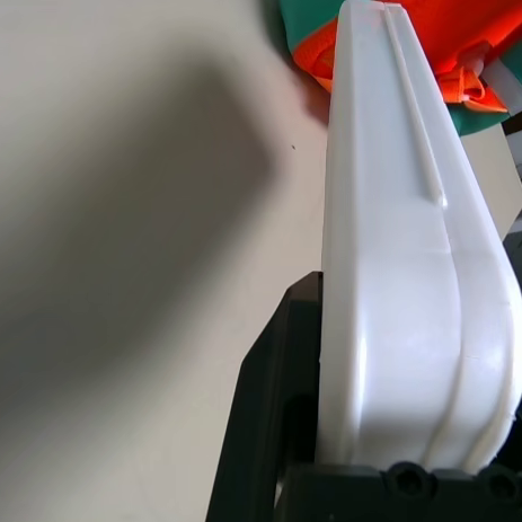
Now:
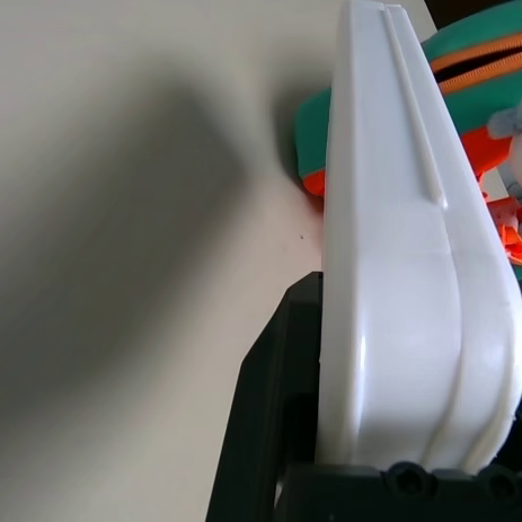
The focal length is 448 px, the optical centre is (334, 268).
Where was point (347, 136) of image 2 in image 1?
on the gripper
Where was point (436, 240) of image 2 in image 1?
on the gripper
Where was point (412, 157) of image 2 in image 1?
on the gripper
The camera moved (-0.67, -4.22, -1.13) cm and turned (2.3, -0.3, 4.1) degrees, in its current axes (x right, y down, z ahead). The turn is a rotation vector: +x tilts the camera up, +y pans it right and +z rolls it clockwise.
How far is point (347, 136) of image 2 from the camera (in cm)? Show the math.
Same point in image 1: it moves with the camera, so can't triangulate
Depth ≈ 10.5 cm
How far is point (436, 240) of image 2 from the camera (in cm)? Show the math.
Same point in image 1: it moves with the camera, so can't triangulate
Depth ≈ 8.2 cm
